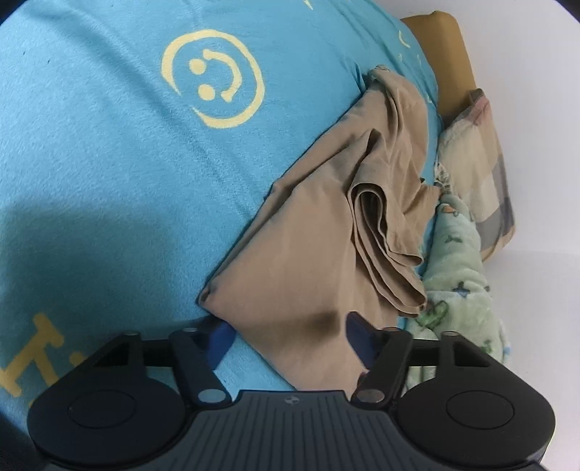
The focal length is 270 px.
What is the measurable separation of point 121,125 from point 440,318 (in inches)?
21.94

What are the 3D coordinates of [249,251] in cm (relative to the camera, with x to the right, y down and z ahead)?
(-2.3, 0.0, 14.0)

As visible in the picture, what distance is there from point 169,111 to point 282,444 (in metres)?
0.140

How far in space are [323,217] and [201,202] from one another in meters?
0.076

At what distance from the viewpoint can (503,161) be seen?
2.400 ft

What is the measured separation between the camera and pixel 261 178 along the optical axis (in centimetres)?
16.2

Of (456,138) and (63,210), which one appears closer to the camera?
(63,210)

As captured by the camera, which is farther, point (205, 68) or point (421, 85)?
point (421, 85)

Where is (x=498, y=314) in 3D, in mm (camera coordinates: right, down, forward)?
(816, 249, 826)

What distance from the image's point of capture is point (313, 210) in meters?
0.165

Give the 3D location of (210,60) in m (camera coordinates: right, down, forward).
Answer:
(-0.048, -0.112, 0.124)

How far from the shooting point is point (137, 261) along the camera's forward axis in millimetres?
108

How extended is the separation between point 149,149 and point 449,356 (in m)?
0.148

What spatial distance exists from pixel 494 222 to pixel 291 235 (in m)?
1.036

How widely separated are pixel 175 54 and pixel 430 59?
922 mm

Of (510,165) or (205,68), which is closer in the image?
(205,68)

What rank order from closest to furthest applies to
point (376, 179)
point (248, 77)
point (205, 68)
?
point (205, 68) → point (248, 77) → point (376, 179)

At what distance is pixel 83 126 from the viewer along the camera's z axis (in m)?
0.080

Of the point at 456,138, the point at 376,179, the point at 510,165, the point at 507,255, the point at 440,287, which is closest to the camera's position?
the point at 376,179

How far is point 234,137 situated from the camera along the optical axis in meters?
0.145

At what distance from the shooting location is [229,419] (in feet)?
0.168

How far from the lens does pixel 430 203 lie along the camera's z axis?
0.352 meters

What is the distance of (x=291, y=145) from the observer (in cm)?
18.1
